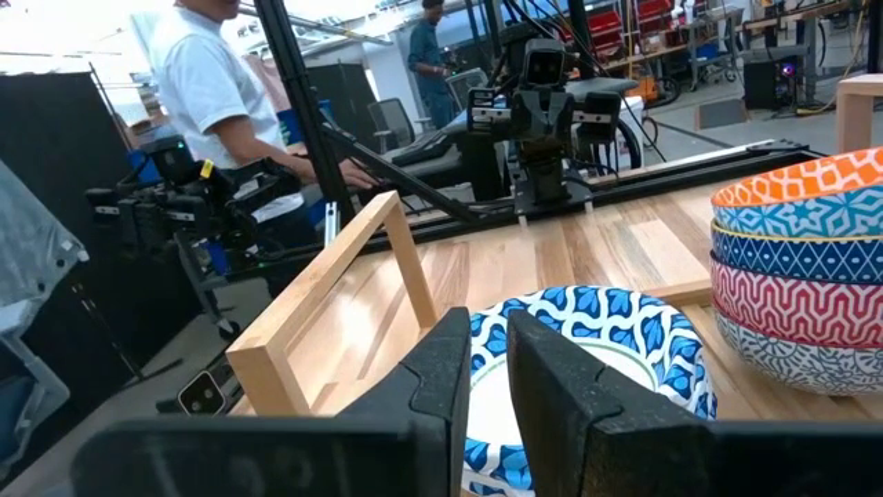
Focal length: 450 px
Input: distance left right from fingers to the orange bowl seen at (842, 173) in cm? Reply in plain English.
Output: 25.7 centimetres to the right to line up with the orange bowl seen at (842, 173).
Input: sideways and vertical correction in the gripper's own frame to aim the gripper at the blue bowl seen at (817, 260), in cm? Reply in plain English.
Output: The in-plane displacement from the gripper axis to the blue bowl seen at (817, 260) amounts to 18.4 centimetres to the right and 3.1 centimetres down.
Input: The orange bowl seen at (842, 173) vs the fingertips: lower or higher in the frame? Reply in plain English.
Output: The orange bowl seen at (842, 173) is higher in the frame.
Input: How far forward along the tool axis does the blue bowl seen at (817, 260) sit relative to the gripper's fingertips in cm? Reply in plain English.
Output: 12.0 centimetres.
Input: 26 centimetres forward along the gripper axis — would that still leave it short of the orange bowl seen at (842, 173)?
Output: no
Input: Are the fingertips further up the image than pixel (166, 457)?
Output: Yes.
